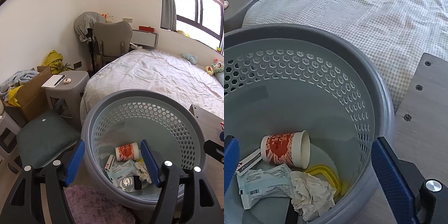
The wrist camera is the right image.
The printed paper cup at column 285, row 146 is roughly six centimetres across.
The estimate for the length of the printed paper cup at column 285, row 146 is nine centimetres.
Measured from the camera, the basket at column 381, row 93 is twenty centimetres away.
